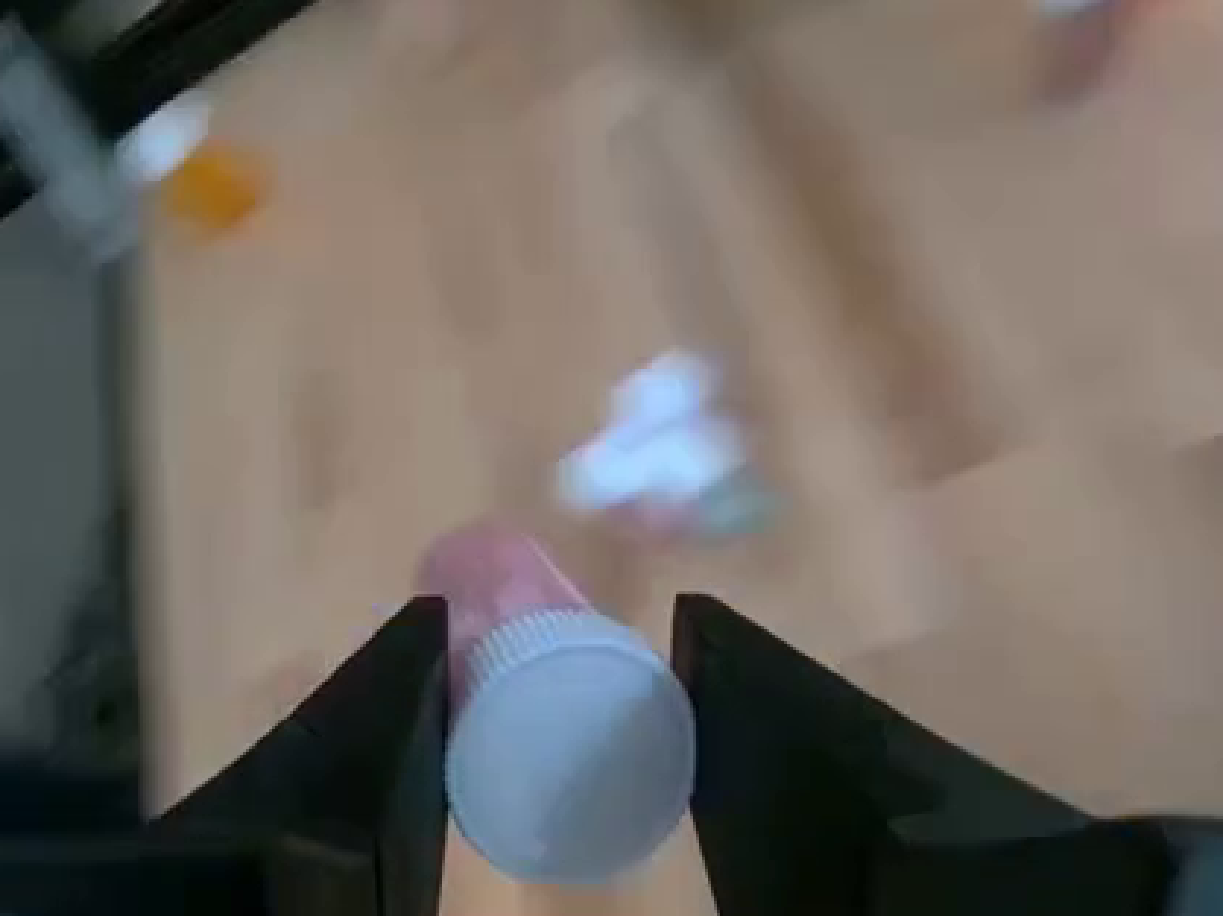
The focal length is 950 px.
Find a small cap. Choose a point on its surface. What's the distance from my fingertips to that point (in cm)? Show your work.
Where the fingertips would meet: at (577, 638), depth ≈ 10.9 cm
Small cap: at (572, 750), depth ≈ 8.8 cm
Ahead = object depth - fingertip depth = 8.8 - 10.9 = -2.1 cm
Right of the fingertips ≈ -0.3 cm
Down from the fingertips ≈ 0.7 cm
Straight-line distance = √(ahead² + right² + down²) = √((-2.1)² + (-0.3)² + 0.7²) = 2.2 cm
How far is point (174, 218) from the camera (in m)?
0.609
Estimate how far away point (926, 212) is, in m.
0.371
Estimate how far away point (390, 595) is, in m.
0.435
